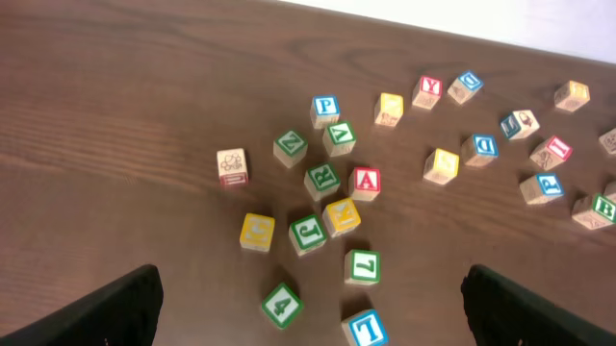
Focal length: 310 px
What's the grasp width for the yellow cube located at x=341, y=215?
~0.037 m

